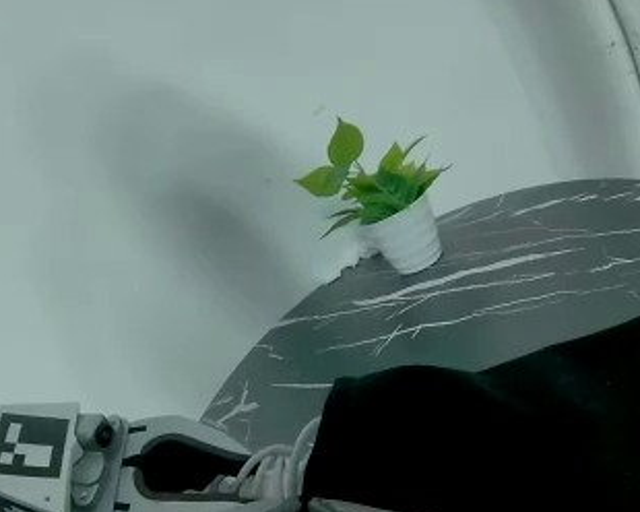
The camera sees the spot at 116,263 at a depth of 540mm.
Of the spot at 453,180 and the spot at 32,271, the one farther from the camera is the spot at 453,180.
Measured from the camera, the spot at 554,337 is 223mm away.
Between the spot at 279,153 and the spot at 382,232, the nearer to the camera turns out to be the spot at 382,232.
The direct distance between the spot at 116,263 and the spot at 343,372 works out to 476mm.
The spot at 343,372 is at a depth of 348mm.
